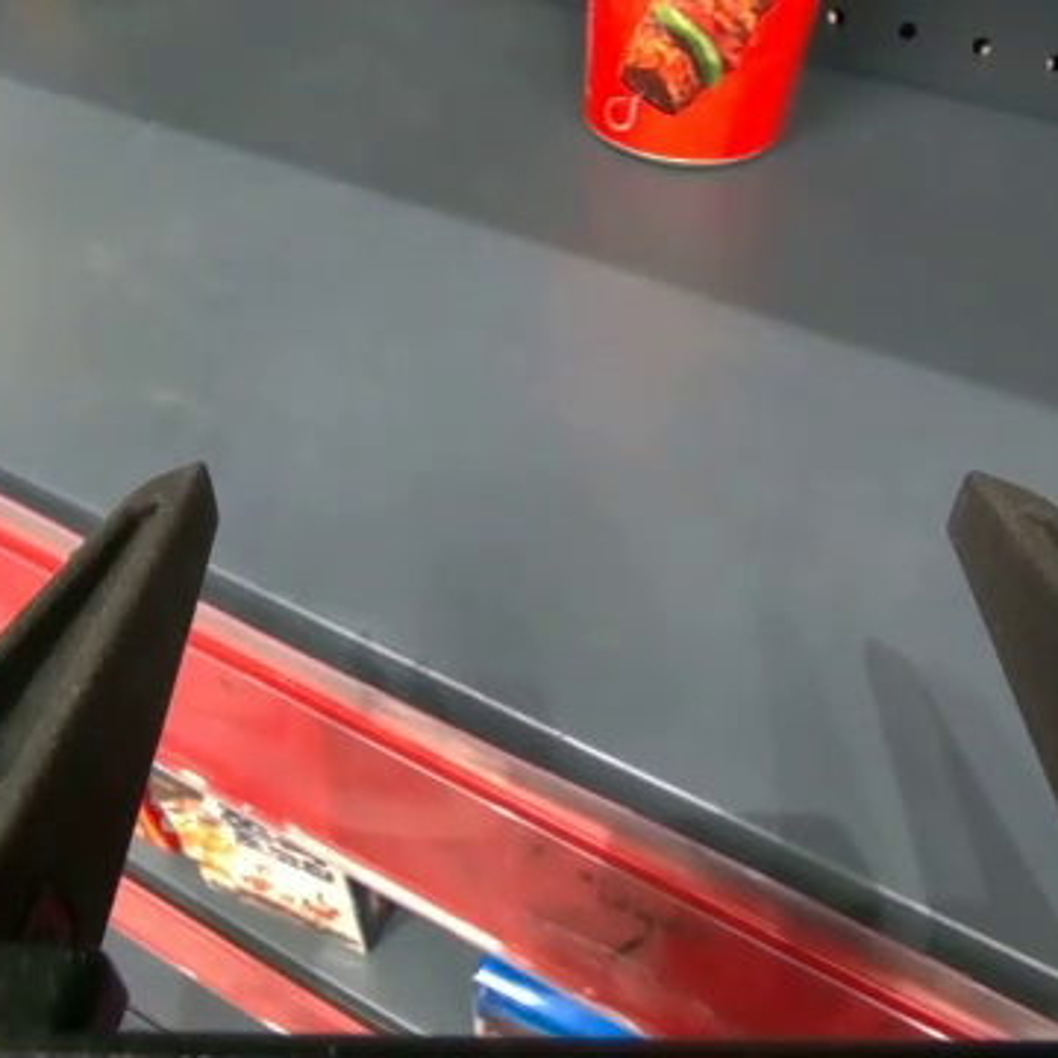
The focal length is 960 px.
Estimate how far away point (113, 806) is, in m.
0.090
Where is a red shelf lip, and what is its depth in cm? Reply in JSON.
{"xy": [615, 906], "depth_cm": 16.4}
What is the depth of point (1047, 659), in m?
0.100
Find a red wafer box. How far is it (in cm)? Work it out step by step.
Location: (692, 69)
Endpoints: (589, 82), (794, 82)
Apparent size = 794 - 589 = 205 px
Actual size ≈ 6.0 cm
Depth = focal length · actual size / apparent size = 960 · 6.0 / 205 = 28.1 cm
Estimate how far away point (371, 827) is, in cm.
18.1
